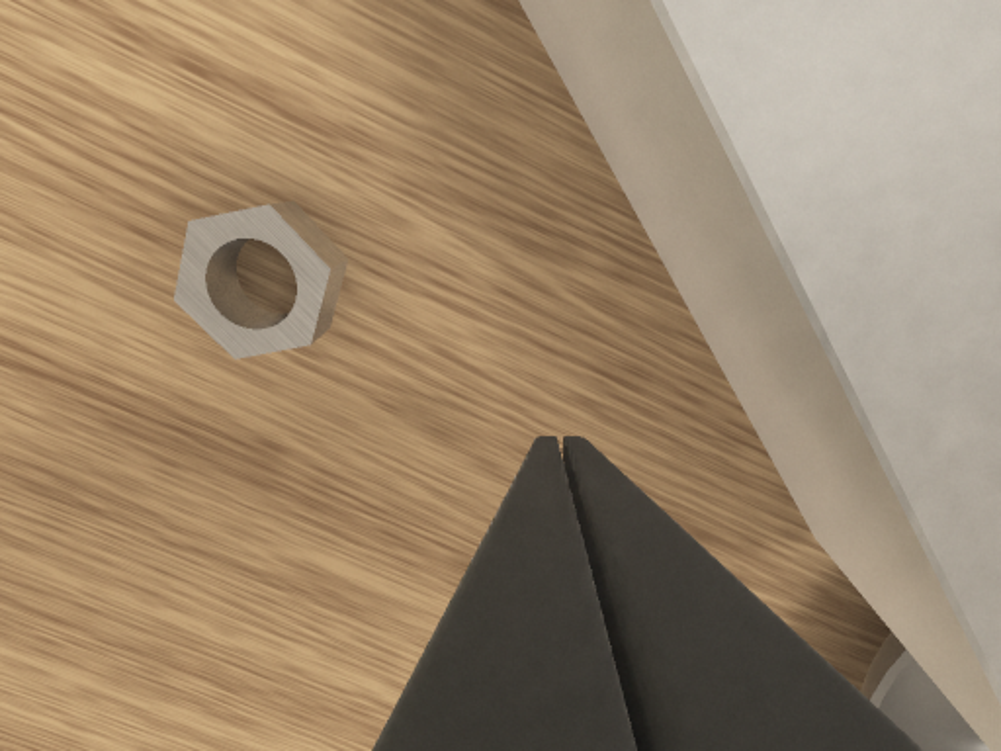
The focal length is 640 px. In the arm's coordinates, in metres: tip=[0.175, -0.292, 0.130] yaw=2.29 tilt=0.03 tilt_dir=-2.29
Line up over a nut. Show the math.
Nut: pixel (225, 296)
Going straight down, the gripper lands at: (543, 357)
Gap right in the picture: about -0.076 m
Gap up in the picture: about 0.016 m
Picture right, in the arm's axes = (cos(yaw), sin(yaw)) = (cos(2.29), sin(2.29)) = (-0.659, 0.752)
Picture up, in the arm's axes = (-sin(yaw), cos(yaw)) = (-0.752, -0.659)
Move = gap right * picture right + gap up * picture up = -0.076 * (-0.659, 0.752) + 0.016 * (-0.752, -0.659) = (0.038, -0.068) m
Goal = tip + move = (0.175, -0.292) + (0.038, -0.068) = (0.213, -0.360) m
Length of the move = sqrt(0.038^2 + (-0.068)^2) = 0.078 m
Already lined up (within 0.02 m)? 0.078 >= 0.02, so no
